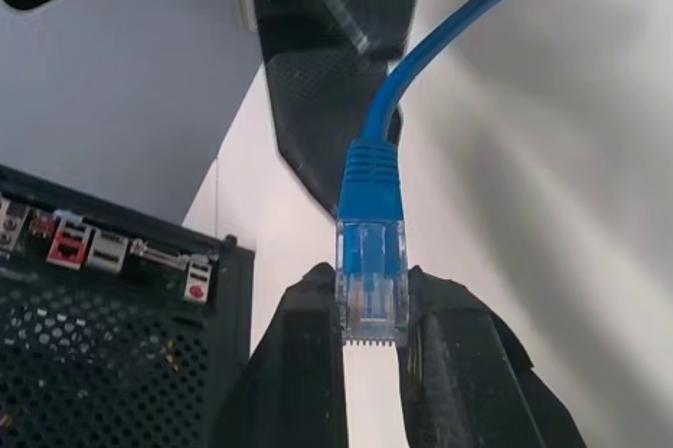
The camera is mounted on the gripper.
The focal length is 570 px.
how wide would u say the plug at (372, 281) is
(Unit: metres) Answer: 0.010 m
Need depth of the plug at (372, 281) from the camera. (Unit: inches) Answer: 3.4 in
